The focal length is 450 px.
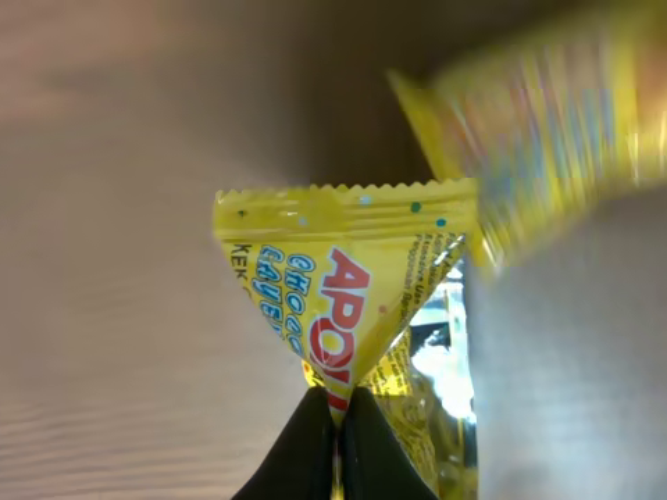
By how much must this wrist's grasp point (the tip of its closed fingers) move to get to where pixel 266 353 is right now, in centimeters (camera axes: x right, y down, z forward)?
(-2.4, 0.4, 7.2)

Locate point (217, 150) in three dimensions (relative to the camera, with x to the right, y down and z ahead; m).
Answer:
(-0.038, -0.032, 0.147)

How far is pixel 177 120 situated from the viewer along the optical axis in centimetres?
14.7

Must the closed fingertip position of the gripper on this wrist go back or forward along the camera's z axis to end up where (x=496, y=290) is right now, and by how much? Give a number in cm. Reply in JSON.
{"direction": "forward", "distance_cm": 4.8}

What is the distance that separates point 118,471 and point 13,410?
0.06 meters

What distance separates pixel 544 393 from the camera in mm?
151

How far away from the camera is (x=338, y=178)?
5.59 inches

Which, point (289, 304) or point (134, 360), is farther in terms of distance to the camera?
point (134, 360)

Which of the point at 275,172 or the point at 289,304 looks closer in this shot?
the point at 289,304

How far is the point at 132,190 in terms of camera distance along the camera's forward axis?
0.16 meters

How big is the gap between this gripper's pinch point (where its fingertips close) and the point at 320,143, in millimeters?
80

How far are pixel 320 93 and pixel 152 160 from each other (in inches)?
2.45

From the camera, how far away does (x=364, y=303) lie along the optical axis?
8.1 centimetres

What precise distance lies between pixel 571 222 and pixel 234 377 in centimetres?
12.9

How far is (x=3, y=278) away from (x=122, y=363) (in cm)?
5.9

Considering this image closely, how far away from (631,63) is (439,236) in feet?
0.26

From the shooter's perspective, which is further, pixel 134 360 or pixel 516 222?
pixel 134 360

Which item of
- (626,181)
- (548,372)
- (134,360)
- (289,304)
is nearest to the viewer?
(289,304)

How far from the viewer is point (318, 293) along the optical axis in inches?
3.25

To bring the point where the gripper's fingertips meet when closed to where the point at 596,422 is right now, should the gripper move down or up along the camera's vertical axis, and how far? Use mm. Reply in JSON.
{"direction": "down", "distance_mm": 25}

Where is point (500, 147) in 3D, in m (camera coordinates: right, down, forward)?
(0.046, -0.028, 0.124)

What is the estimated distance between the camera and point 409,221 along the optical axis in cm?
8.3

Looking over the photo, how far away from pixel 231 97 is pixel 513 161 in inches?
3.42

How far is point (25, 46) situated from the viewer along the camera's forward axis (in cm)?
14.9

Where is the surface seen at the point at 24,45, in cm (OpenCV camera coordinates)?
(-10.3, -6.8, 14.9)

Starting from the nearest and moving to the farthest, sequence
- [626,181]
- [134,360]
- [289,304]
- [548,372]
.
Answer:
[289,304]
[626,181]
[548,372]
[134,360]

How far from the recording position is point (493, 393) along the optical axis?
15.4 centimetres
